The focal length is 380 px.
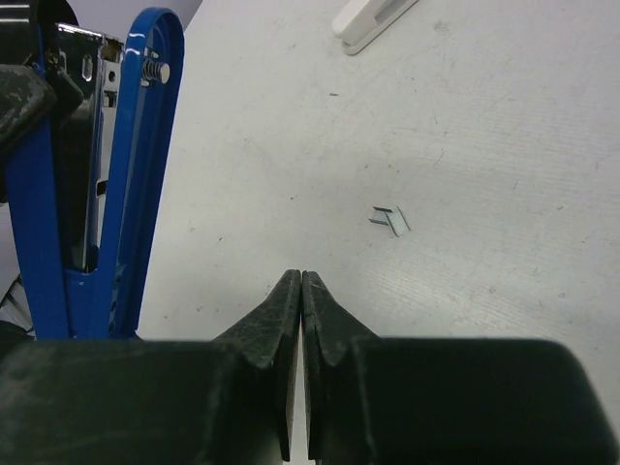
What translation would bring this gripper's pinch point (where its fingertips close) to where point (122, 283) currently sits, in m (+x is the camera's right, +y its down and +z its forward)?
(-0.077, 0.004, 0.015)

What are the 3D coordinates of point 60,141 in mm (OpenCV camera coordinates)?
(-91, -33, 139)

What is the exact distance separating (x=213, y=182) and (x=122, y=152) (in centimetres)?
35.1

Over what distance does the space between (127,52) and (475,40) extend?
352 mm

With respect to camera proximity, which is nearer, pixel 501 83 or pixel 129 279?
pixel 129 279

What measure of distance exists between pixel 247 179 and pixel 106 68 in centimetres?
31.3

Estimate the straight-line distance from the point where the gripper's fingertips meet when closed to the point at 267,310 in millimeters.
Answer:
50

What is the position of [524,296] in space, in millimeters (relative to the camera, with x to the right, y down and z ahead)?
(151, 46, 263)

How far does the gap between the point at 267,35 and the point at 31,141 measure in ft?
1.568

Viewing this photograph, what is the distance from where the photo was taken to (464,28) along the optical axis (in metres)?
0.376

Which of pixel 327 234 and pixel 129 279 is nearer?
pixel 129 279

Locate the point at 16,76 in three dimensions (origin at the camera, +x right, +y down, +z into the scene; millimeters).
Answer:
(-96, -51, 125)

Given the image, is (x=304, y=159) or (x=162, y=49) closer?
(x=162, y=49)

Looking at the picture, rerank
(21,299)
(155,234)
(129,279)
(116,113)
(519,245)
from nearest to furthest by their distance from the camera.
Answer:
(116,113), (129,279), (519,245), (155,234), (21,299)

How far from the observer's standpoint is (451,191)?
0.319 m

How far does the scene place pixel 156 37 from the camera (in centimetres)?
12.9

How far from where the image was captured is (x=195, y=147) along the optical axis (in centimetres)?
52.6

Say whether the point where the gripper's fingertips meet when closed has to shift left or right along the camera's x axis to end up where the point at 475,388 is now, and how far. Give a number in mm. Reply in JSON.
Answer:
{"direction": "right", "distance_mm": 17}

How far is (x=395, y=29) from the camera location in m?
0.423

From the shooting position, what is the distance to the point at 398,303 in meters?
0.305

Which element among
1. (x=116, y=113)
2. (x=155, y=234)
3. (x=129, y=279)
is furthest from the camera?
(x=155, y=234)

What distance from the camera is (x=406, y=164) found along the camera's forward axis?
1.150 feet

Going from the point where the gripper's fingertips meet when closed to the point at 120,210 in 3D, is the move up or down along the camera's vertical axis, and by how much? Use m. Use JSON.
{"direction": "up", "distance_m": 0.026}

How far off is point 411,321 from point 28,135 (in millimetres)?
263

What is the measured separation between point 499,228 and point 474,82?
147 millimetres

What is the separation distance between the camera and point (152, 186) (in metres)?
0.159

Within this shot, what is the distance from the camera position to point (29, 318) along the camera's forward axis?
574 millimetres
